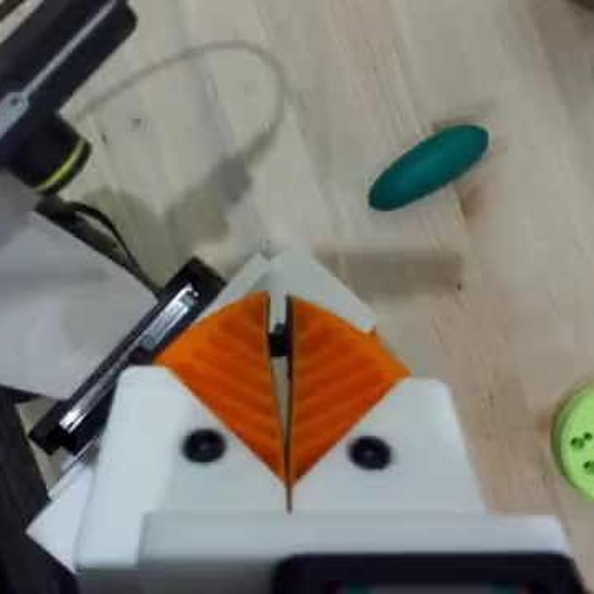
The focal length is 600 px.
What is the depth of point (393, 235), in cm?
44.0
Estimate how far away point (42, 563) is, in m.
1.356
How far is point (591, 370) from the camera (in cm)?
44.1
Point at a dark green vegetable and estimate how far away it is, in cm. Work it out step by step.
Position in the image: (431, 169)
Edges: (368, 204), (485, 129)
Size in pixels = sqrt((485 - 368)^2 + (204 - 129)^2) = 139 px
True size ≈ 9.2 cm
Distance = focal length * true size / size in pixels = 600 * 9.2 / 139 = 39.7 cm
